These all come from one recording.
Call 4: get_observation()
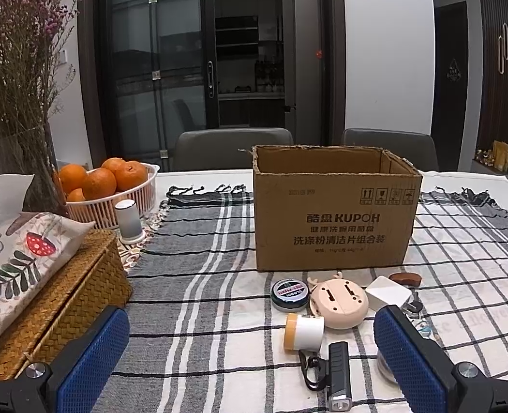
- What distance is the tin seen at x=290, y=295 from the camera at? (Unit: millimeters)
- About 355 millimeters.
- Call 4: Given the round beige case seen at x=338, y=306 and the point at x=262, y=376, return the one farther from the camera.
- The round beige case seen at x=338, y=306.
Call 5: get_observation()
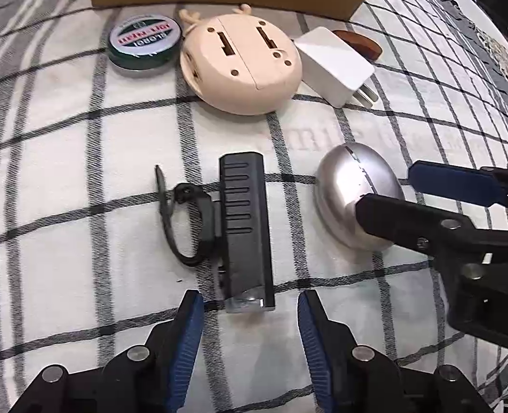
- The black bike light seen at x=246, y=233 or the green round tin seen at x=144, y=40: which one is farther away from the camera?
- The green round tin.
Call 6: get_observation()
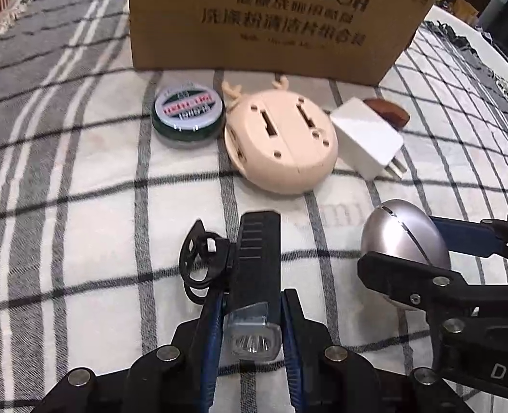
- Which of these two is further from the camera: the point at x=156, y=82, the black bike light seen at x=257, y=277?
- The point at x=156, y=82.
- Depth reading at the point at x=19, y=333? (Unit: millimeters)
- About 114 millimeters.
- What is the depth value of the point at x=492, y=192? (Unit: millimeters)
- About 248 millimeters.
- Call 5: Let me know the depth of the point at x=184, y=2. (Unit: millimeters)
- About 194 millimeters.
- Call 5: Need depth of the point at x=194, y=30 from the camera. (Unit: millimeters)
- About 146 millimeters.
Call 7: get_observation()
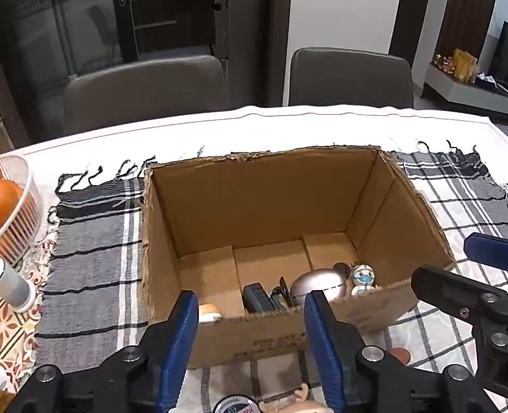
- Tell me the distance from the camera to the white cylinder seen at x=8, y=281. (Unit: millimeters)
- About 265 millimeters.
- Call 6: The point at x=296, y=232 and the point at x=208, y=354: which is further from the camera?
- The point at x=296, y=232.
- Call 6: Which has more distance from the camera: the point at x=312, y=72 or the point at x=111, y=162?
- The point at x=312, y=72.
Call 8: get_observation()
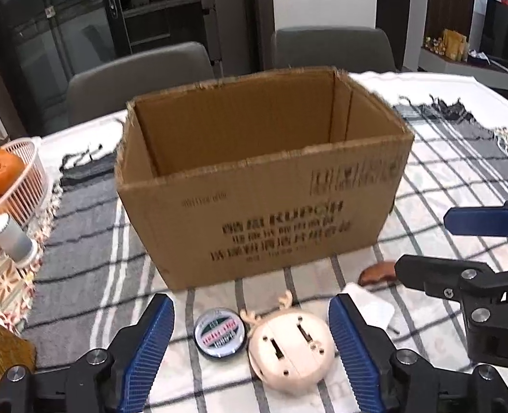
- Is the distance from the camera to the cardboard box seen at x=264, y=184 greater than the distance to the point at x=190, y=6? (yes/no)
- No.
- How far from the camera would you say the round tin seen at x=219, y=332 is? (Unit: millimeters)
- About 243 millimeters.
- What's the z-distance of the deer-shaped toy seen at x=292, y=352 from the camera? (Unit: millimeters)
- About 213 millimeters.
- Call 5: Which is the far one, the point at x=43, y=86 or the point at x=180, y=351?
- The point at x=43, y=86.
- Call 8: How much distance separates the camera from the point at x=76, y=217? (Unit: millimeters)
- About 385 millimeters.
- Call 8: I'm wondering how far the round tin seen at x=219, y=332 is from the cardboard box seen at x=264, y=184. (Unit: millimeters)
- About 135 millimeters.
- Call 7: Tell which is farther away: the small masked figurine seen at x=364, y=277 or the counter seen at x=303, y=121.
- The counter.
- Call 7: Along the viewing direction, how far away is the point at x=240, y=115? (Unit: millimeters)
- About 603 millimeters.
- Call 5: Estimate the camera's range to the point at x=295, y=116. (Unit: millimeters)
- About 183 millimeters.
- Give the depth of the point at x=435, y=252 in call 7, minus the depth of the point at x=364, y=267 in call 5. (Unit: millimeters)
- 57 millimeters.
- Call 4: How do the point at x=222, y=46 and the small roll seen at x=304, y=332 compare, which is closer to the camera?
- The small roll seen at x=304, y=332.
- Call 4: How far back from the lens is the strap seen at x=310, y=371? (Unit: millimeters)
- About 269 millimeters.
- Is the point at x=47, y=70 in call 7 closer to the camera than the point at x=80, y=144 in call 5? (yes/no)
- No.
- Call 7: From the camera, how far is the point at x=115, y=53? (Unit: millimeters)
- About 1239 millimeters.
